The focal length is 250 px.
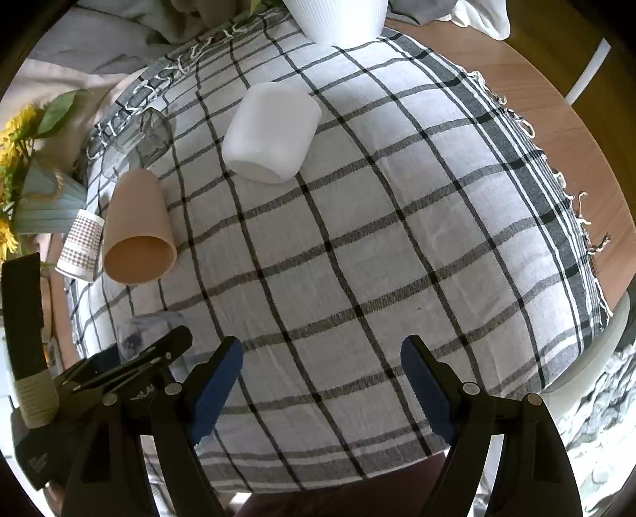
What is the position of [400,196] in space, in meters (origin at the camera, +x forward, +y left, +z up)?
(0.176, -0.061, 0.059)

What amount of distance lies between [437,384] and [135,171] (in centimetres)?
30.0

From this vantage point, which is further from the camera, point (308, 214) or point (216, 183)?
point (216, 183)

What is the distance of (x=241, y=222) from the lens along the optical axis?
0.20 metres

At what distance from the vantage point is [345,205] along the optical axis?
0.18 meters

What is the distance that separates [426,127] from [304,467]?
32.2cm

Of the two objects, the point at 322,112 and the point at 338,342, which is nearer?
the point at 338,342

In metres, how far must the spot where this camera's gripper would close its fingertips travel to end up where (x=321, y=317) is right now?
0.05

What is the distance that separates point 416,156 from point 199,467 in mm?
228

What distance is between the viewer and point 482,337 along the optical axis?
152 mm

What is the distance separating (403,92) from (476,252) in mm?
170

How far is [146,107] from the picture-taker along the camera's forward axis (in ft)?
0.88

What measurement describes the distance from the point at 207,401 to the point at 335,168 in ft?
0.60

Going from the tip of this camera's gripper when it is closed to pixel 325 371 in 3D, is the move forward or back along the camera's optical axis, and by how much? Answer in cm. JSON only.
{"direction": "forward", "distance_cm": 4.5}

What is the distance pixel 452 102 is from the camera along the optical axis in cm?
17.2

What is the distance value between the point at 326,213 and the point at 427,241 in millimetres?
80

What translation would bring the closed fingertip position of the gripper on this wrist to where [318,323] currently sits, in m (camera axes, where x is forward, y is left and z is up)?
(0.050, 0.003, -0.001)

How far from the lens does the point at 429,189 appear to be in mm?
172

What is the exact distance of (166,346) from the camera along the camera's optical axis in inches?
5.39

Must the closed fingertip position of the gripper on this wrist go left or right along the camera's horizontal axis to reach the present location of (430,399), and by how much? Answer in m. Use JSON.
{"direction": "right", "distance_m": 0.039}

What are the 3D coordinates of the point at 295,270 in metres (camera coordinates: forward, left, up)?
(0.187, 0.020, 0.002)

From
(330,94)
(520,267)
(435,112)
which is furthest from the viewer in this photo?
(330,94)

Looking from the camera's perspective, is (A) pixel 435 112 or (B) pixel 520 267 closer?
(B) pixel 520 267

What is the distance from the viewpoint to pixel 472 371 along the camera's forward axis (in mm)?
150

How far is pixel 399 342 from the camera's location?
6.54 inches

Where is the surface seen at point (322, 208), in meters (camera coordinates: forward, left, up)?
(0.188, -0.001, 0.051)

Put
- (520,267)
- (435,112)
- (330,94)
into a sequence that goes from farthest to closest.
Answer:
(330,94), (435,112), (520,267)
